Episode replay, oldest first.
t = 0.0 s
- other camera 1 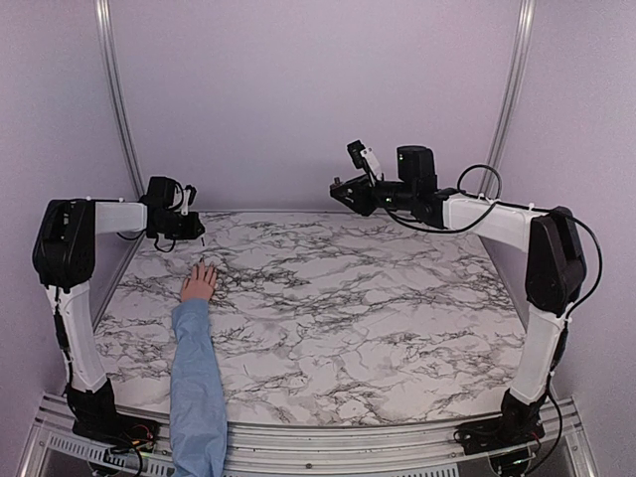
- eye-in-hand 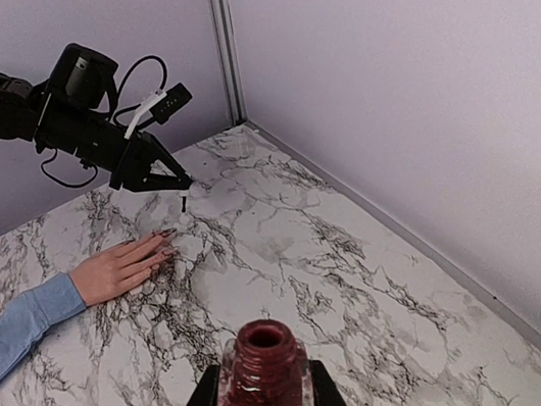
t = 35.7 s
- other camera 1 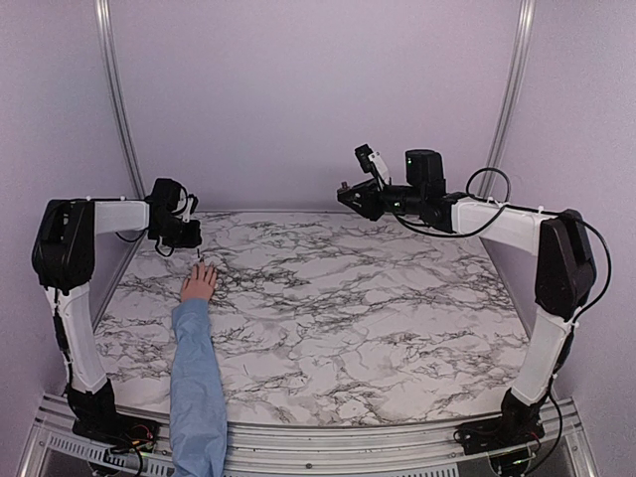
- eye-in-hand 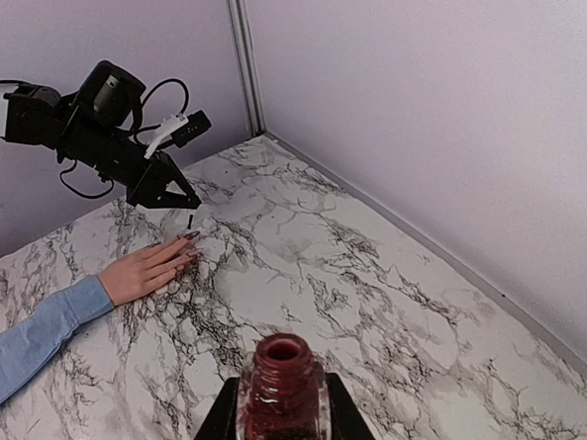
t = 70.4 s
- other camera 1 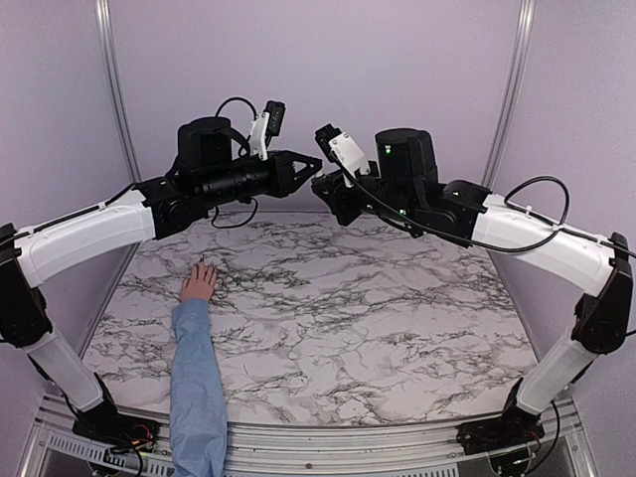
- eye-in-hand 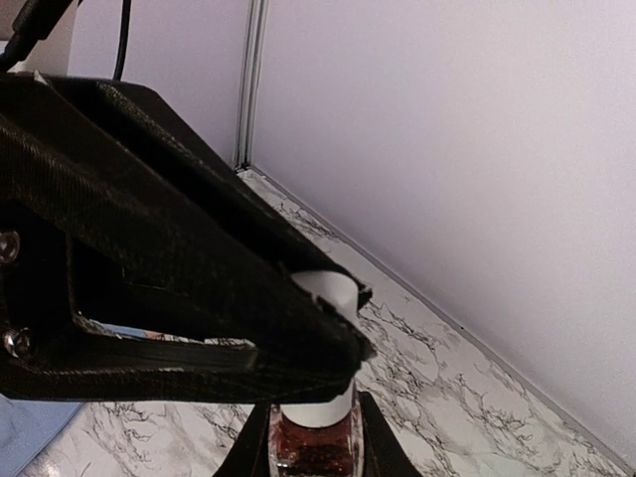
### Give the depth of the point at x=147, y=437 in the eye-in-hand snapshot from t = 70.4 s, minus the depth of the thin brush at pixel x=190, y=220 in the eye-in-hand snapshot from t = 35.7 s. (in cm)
-21.6

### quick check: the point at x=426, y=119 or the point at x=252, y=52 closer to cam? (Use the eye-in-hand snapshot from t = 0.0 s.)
point at x=426, y=119

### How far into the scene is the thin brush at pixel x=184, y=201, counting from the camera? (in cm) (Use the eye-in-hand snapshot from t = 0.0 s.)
57.4

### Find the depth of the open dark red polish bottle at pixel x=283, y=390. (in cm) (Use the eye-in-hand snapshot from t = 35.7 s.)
7.6

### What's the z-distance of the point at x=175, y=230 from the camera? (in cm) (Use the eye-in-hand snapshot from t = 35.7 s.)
54.6

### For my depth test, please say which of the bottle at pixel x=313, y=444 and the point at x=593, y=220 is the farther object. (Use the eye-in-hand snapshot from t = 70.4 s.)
point at x=593, y=220

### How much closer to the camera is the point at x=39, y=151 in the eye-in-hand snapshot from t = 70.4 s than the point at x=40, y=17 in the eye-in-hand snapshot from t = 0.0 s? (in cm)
44.6

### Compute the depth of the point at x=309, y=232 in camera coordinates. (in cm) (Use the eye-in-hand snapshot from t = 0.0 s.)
49.3

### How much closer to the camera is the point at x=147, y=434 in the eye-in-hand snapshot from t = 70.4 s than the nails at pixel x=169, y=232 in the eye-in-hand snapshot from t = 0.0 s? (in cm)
17.0

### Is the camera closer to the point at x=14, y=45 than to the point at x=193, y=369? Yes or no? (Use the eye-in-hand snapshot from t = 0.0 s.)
no

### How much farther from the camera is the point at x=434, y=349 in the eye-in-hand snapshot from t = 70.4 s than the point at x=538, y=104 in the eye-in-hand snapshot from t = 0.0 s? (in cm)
26.3

